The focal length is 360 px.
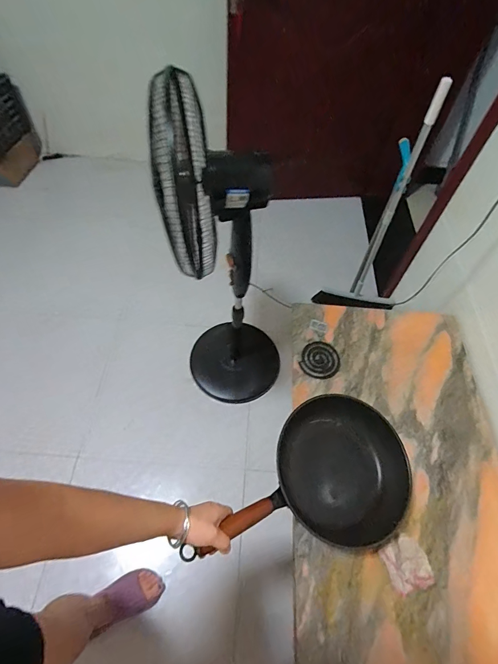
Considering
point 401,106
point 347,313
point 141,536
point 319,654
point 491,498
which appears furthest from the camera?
point 401,106

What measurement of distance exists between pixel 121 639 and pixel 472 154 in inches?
69.85

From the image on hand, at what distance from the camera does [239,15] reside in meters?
1.225

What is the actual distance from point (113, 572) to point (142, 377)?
675 mm

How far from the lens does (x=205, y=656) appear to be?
41.49 inches

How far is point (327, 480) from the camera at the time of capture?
2.595 feet

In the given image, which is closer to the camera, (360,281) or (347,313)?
(347,313)

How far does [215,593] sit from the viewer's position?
1124 mm

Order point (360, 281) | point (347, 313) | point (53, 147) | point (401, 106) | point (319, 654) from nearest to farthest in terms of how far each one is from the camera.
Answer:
point (319, 654) → point (347, 313) → point (360, 281) → point (401, 106) → point (53, 147)

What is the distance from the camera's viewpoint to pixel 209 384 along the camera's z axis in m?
1.498

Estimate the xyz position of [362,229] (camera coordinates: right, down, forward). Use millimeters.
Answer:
(702, -635, 2245)

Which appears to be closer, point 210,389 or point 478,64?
point 210,389

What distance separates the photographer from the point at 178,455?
1326 millimetres

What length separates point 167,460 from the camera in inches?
51.62

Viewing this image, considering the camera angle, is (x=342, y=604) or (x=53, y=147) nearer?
(x=342, y=604)

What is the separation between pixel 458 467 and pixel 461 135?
194.2 centimetres

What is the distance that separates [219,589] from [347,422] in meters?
0.739

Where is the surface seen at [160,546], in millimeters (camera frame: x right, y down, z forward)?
(-292, 710, 1193)

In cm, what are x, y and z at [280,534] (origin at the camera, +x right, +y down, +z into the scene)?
(10.1, 64.7, 115.5)

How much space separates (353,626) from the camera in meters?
0.686

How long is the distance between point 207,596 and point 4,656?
741 millimetres

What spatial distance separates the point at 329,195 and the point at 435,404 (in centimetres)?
157.6

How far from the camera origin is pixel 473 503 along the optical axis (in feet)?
2.703
